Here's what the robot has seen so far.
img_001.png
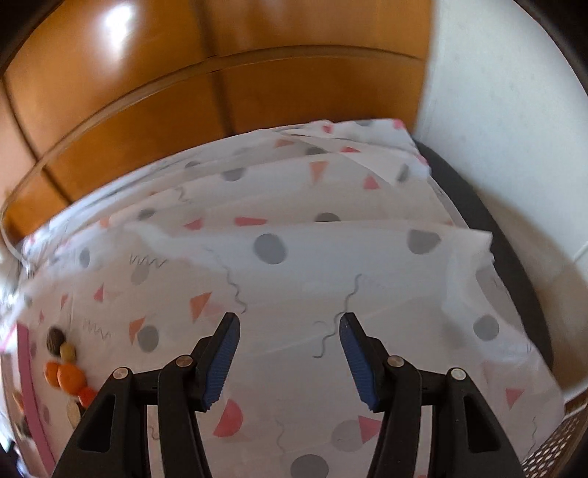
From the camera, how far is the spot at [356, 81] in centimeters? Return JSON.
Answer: {"result_cm": 28.8}
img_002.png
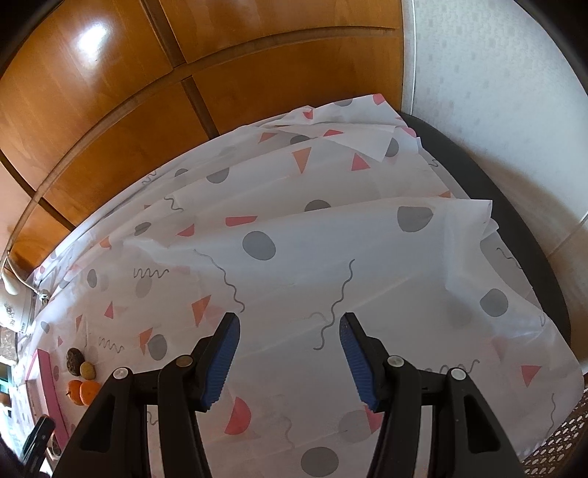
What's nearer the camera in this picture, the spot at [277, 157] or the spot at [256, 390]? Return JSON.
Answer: {"result": "spot at [256, 390]"}
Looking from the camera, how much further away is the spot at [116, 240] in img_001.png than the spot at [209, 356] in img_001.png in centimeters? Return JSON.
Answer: {"result_cm": 17.4}
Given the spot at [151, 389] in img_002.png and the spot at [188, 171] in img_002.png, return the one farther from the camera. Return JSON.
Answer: {"result": "spot at [188, 171] in img_002.png"}
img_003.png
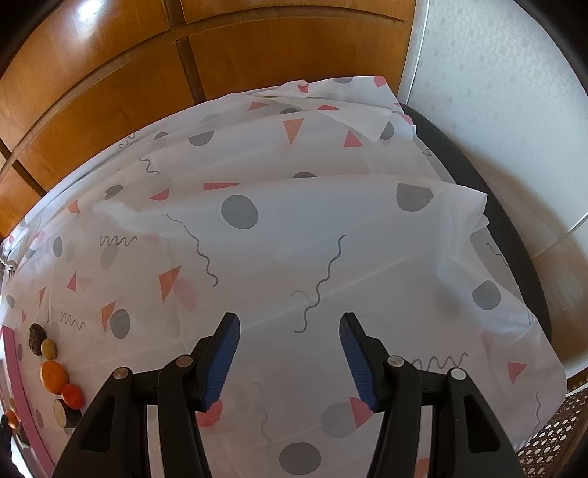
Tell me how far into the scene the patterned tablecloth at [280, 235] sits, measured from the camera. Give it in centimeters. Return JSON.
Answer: {"result_cm": 18.0}
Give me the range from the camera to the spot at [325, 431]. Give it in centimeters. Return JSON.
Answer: {"result_cm": 12.8}
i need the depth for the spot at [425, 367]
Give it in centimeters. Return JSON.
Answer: {"result_cm": 14.1}
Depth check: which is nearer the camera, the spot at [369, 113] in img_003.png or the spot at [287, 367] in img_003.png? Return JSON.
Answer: {"result": "spot at [287, 367] in img_003.png"}
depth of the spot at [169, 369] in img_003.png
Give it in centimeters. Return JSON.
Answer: {"result_cm": 6.6}
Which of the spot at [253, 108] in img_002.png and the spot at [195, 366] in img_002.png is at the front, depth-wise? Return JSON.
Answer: {"result": "spot at [195, 366] in img_002.png"}
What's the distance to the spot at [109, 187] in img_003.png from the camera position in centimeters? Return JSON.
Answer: {"result_cm": 20.9}
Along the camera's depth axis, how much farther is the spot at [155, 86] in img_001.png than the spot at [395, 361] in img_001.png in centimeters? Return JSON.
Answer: {"result_cm": 14.6}
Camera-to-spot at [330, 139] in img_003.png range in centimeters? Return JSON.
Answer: {"result_cm": 23.3}
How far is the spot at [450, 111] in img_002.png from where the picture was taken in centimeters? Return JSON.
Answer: {"result_cm": 25.8}
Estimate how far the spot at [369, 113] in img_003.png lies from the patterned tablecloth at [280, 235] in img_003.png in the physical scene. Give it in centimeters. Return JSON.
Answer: {"result_cm": 20.0}
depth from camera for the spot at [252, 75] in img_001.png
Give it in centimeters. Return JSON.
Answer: {"result_cm": 25.4}
